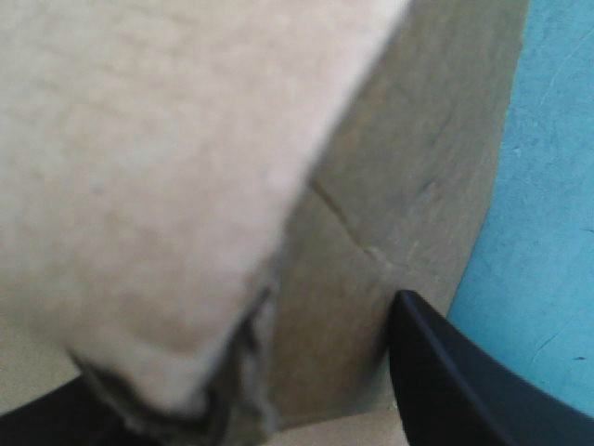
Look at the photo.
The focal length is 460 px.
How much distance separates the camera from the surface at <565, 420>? roughly 6.7 cm
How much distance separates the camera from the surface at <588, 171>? roughly 21.2 cm
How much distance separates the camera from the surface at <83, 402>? roughly 6.9 cm
